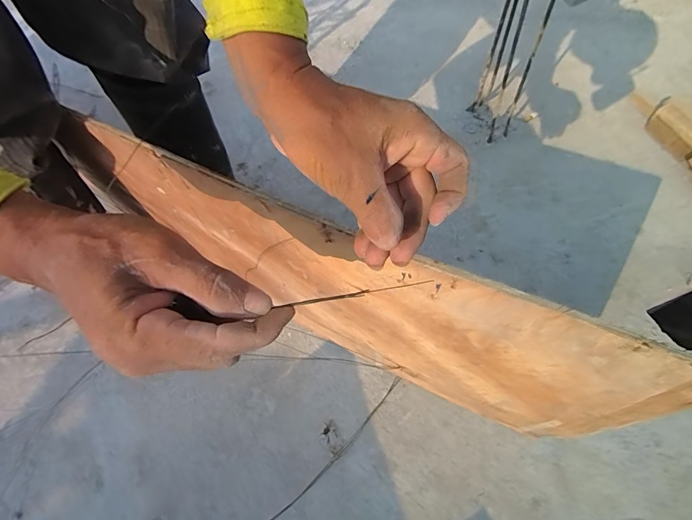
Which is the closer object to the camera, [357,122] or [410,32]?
[357,122]

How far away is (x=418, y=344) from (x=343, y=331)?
148 millimetres

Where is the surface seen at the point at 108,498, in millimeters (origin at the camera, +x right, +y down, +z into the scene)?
(-358, 364, 572)

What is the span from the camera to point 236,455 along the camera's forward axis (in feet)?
1.925

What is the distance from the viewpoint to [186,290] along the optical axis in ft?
0.641

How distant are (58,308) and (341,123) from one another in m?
0.760

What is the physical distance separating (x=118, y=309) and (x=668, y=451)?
2.476 feet

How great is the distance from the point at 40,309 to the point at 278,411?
0.492 meters

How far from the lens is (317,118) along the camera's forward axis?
20.6 centimetres

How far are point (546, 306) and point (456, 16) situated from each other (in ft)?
4.081

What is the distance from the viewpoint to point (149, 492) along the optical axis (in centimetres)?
57.2

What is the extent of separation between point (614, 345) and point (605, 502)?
1.385 ft

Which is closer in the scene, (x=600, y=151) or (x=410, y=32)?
(x=600, y=151)

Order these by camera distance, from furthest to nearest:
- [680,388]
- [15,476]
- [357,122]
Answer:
[15,476] → [680,388] → [357,122]

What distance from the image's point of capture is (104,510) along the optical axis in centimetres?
56.4

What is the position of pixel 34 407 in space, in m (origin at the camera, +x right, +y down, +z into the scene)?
(-0.511, 0.246, 0.636)

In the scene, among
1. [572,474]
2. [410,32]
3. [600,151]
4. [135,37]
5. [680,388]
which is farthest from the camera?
[410,32]

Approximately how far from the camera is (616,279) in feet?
2.246

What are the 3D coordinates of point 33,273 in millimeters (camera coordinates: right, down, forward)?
(-160, 8, 202)

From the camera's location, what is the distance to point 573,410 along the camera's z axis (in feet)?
1.284

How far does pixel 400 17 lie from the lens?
1.216 meters

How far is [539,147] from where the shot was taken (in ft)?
2.938

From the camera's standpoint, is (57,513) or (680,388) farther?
(57,513)
